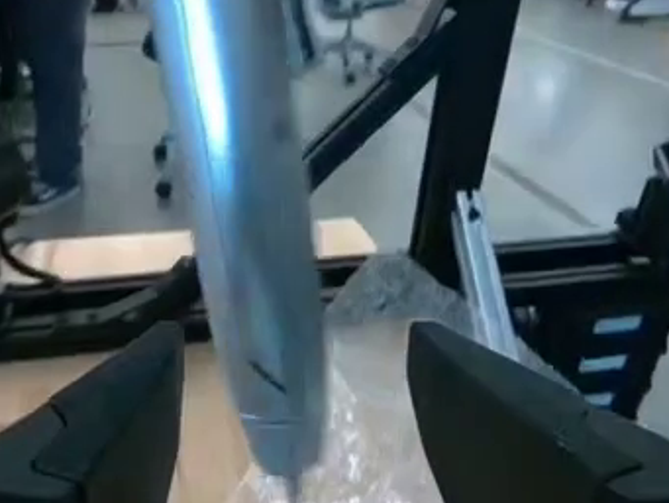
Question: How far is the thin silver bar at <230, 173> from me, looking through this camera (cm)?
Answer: 13.0 cm.

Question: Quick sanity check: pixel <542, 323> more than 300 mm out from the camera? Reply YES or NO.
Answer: YES.

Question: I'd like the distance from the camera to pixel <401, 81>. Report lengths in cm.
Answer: 43.3 cm.

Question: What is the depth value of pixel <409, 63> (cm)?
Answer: 42.8 cm.

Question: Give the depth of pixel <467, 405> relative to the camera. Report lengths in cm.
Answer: 8.8 cm.

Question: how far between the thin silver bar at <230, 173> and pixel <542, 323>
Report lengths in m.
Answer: 0.521 m.

